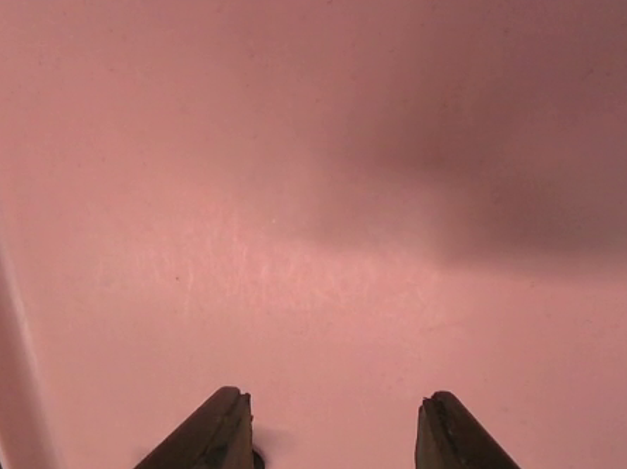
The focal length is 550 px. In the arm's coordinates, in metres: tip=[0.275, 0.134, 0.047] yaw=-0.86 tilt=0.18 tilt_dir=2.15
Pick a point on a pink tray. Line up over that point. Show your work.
Pink tray: at (343, 155)
Going straight down, the gripper lands at: (367, 314)
Error right in the image ≈ -0.006 m
Error up in the image ≈ 0.036 m
Image right, in the arm's axes = (cos(yaw), sin(yaw)) = (cos(-0.86), sin(-0.86)) = (0.652, -0.758)
Image up, in the arm's axes = (-sin(yaw), cos(yaw)) = (0.758, 0.652)
Move = error right × image right + error up × image up = -0.006 × (0.652, -0.758) + 0.036 × (0.758, 0.652) = (0.023, 0.028) m
New position = tip + move = (0.275, 0.134) + (0.023, 0.028) = (0.298, 0.162) m
Length of the move = √(0.023² + 0.028²) = 0.036 m
Lined up before the move (within 0.02 m)? 0.036 ≥ 0.02, so no
